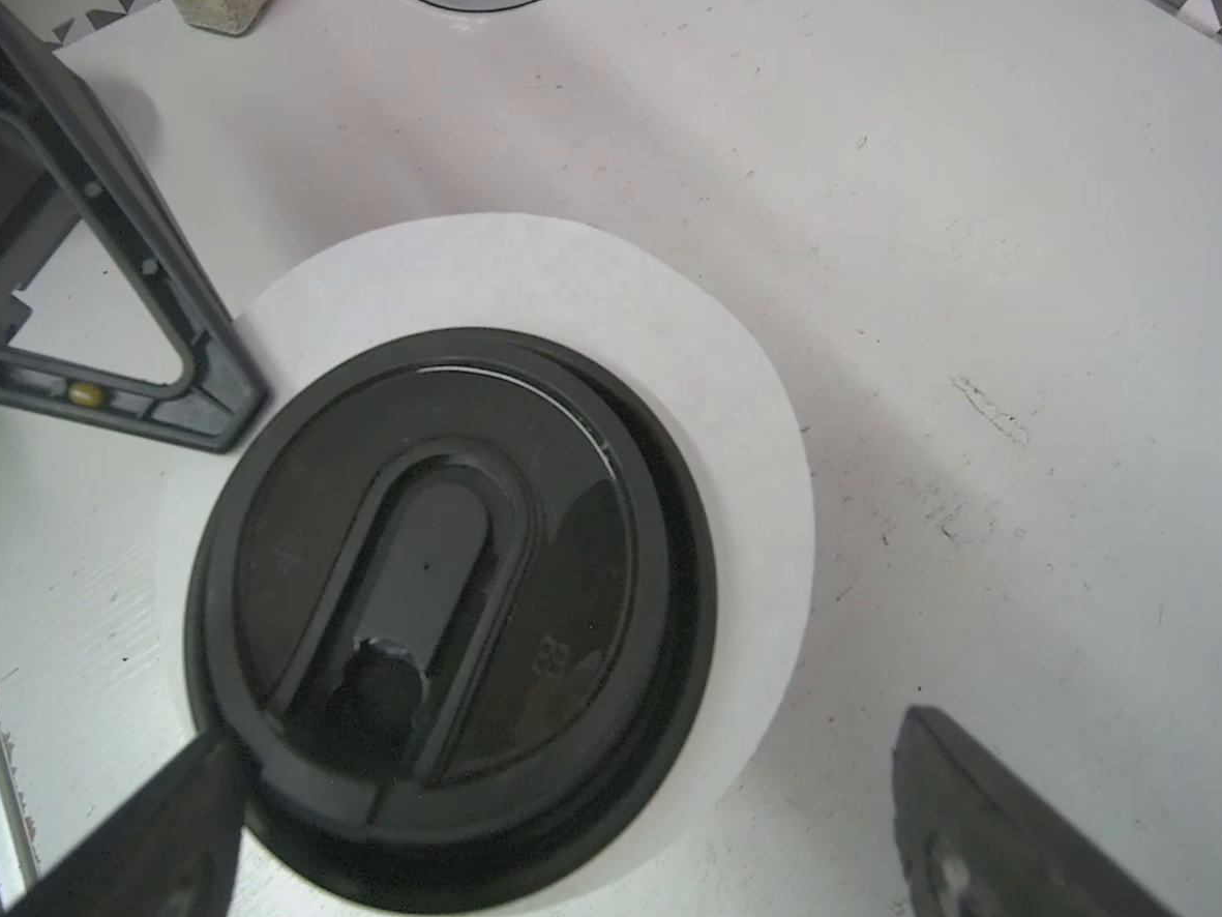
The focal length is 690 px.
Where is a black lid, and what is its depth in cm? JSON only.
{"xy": [449, 625], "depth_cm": 11.2}
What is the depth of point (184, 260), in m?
0.130
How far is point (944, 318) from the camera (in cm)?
34.5
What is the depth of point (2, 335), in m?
0.143
